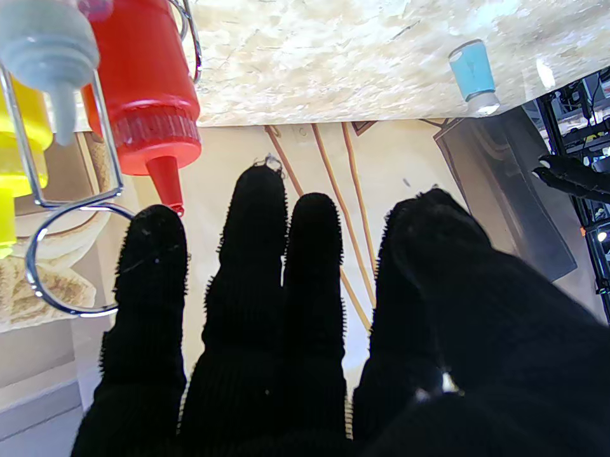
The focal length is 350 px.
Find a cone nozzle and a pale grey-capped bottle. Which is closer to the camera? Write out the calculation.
Cone nozzle: at (146, 95), depth ~ 13.6 cm
Pale grey-capped bottle: at (47, 50), depth ~ 7.8 cm
Depths: 7.8 < 13.6
Closer: pale grey-capped bottle
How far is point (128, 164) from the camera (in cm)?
14.6
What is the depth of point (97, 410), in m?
0.081
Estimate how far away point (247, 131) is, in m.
0.527
